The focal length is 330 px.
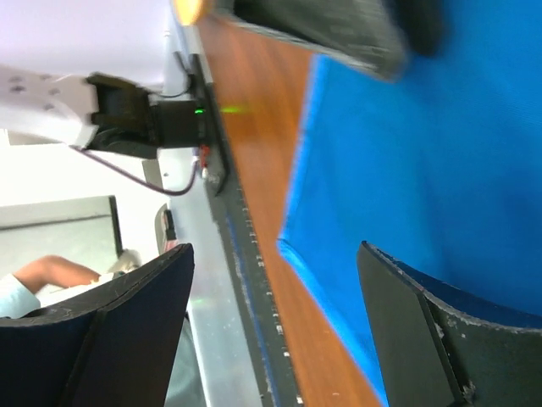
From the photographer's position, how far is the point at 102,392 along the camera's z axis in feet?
0.240

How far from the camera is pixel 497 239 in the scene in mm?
124

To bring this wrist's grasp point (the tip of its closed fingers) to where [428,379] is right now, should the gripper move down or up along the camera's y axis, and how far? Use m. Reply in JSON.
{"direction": "down", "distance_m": 0.023}

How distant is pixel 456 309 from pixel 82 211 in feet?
8.775

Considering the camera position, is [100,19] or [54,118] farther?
[100,19]

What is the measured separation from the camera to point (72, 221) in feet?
7.606

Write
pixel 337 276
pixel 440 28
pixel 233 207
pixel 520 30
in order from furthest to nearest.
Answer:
pixel 233 207 > pixel 337 276 > pixel 440 28 > pixel 520 30

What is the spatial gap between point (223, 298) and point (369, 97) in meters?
0.402

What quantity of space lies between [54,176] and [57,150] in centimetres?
19.4

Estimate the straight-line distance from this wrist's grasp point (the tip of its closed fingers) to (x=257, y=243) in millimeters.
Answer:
215

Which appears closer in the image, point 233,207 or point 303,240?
point 303,240

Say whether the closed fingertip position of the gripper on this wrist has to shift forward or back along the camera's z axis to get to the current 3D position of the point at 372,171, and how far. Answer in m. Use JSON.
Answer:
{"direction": "forward", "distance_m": 0.032}

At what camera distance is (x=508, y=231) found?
0.394 ft

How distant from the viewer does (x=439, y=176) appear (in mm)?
144

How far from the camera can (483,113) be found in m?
0.122

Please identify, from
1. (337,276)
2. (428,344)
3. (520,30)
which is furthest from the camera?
(337,276)

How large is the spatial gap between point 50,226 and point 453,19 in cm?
269.0

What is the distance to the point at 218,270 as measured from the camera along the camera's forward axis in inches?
19.81

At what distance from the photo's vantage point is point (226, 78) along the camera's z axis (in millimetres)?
382

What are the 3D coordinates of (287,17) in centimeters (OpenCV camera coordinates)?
(0.4, -7.8, 13.6)

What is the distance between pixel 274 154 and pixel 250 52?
0.341 feet

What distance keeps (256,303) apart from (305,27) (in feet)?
1.019

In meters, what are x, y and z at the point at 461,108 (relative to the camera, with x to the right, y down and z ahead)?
(0.072, -0.039, 0.130)

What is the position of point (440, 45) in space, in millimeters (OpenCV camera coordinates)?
(66, -66, 134)

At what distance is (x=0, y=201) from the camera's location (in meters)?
1.874

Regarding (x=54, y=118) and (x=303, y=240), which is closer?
(x=303, y=240)

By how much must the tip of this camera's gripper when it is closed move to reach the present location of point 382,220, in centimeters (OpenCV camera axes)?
(5.8, -1.2, 2.9)
